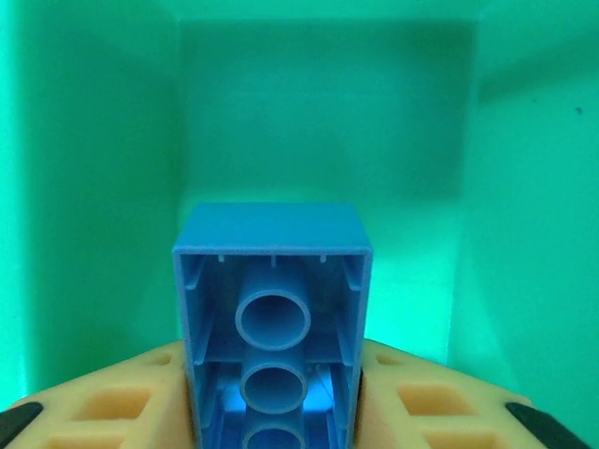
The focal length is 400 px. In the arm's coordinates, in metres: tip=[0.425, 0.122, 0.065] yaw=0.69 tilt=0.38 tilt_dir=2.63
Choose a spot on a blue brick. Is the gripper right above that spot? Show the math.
Blue brick: at (272, 316)
Where the gripper would land: (275, 360)
Gap right in the image ≈ 0.001 m
Gap up in the image ≈ 0.015 m
Image right, in the arm's axes = (cos(yaw), sin(yaw)) = (cos(0.69), sin(0.69)) = (0.771, 0.637)
Image up, in the arm's axes = (-sin(yaw), cos(yaw)) = (-0.637, 0.771)
Move = gap right × image right + gap up × image up = 0.001 × (0.771, 0.637) + 0.015 × (-0.637, 0.771) = (-0.009, 0.012) m
Target = tip + move = (0.425, 0.122) + (-0.009, 0.012) = (0.416, 0.134) m
Distance to move = √((-0.009)² + 0.012²) = 0.015 m
Lined up (within 0.02 m)? 0.015 < 0.02, so yes
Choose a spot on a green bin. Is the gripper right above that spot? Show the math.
Green bin: at (323, 93)
Where the gripper would land: (275, 360)
Gap right in the image ≈ 0.009 m
Gap up in the image ≈ 0.069 m
Image right, in the arm's axes = (cos(yaw), sin(yaw)) = (cos(0.69), sin(0.69)) = (0.771, 0.637)
Image up, in the arm's axes = (-sin(yaw), cos(yaw)) = (-0.637, 0.771)
Move = gap right × image right + gap up × image up = 0.009 × (0.771, 0.637) + 0.069 × (-0.637, 0.771) = (-0.037, 0.059) m
Target = tip + move = (0.425, 0.122) + (-0.037, 0.059) = (0.388, 0.181) m
Distance to move = √((-0.037)² + 0.059²) = 0.070 m
Lined up (within 0.02 m)? 0.070 ≥ 0.02, so no
